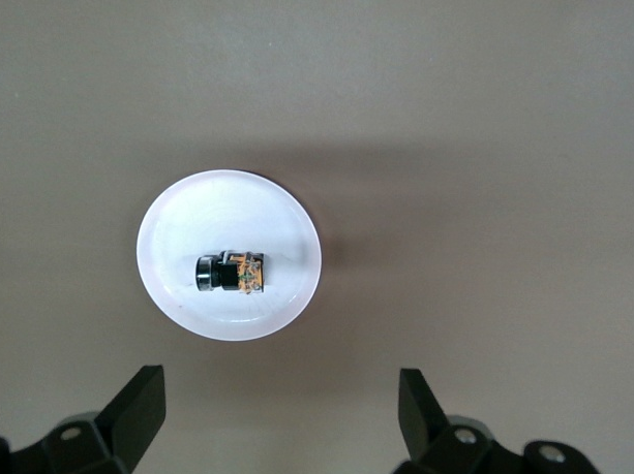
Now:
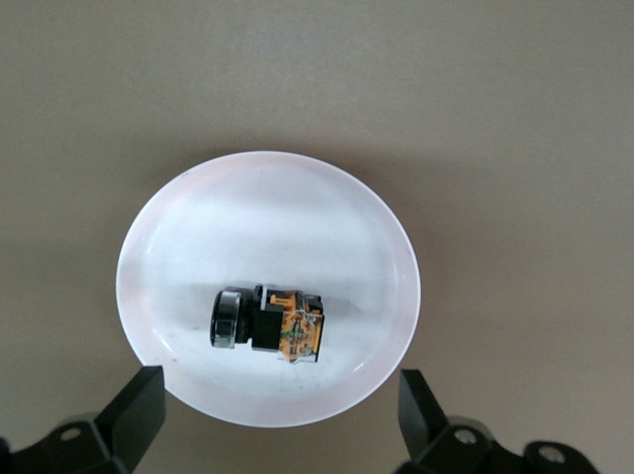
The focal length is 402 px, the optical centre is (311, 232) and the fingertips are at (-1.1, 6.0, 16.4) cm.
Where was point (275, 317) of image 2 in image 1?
[233, 267]
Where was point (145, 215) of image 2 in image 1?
[148, 217]
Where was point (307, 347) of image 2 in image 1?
[256, 283]
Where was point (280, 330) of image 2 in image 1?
[237, 275]
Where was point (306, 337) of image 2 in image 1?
[254, 277]
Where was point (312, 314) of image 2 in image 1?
[255, 262]
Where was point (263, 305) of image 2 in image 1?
[224, 261]
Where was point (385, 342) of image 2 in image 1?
[307, 277]
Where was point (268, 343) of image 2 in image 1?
[231, 283]
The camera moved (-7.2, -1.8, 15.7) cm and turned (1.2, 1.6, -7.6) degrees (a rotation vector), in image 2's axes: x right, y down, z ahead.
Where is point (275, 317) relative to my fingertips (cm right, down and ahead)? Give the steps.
Match in image 1: (233, 267)
Lens distortion: small
Corrected for the turn = (233, 267) rotated by (-1.2, -1.6, 7.6) degrees = (217, 264)
Disparity in x = 217 − 275 = -58 px
Pixels from centre = 217 − 311 = -94 px
Depth = (focal length × move right − pixels from centre × move ahead) ÷ disparity = (402 × (-7.2) − (-94) × 15.7) ÷ (-58) = (-2894.4 − (-1475.8)) ÷ (-58) = -1418.6 ÷ (-58) = 24.5 cm
Right of the camera = (x − centre x) × depth ÷ focal length = (275 − 311) × 24.5 ÷ 402 = -2.2 cm
Down from the camera = (y − centre y) × depth ÷ focal length = (317 − 232) × 24.5 ÷ 402 = 5.2 cm
Offset = (right, down, depth) − fingertips = (-2.2, 5.2, 24.5) − (-1.1, 6.0, 16.4) = (-1.1, -0.8, 8.1) cm
Is that point where the fingertips would close? no
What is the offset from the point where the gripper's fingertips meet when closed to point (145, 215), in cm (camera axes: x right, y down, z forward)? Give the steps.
Match in image 1: (148, 217)
Lens distortion: small
Corrected for the turn = (148, 217) rotated by (-1.2, -1.6, 7.6) degrees = (138, 203)
Disparity in y = 203 − 215 = -12 px
Pixels from centre = 203 − 232 = -29 px
Depth = (focal length × move down − pixels from centre × move ahead) ÷ disparity = (402 × (-1.8) − (-29) × 15.7) ÷ (-12) = (-723.6 − (-455.3)) ÷ (-12) = -268.3 ÷ (-12) = 22.4 cm
Right of the camera = (x − centre x) × depth ÷ focal length = (145 − 311) × 22.4 ÷ 402 = -9.2 cm
Down from the camera = (y − centre y) × depth ÷ focal length = (215 − 232) × 22.4 ÷ 402 = -0.9 cm
Offset = (right, down, depth) − fingertips = (-9.2, -0.9, 22.4) − (-1.1, 6.0, 16.4) = (-8.1, -6.9, 6.0) cm
Is that point where the fingertips would close? no
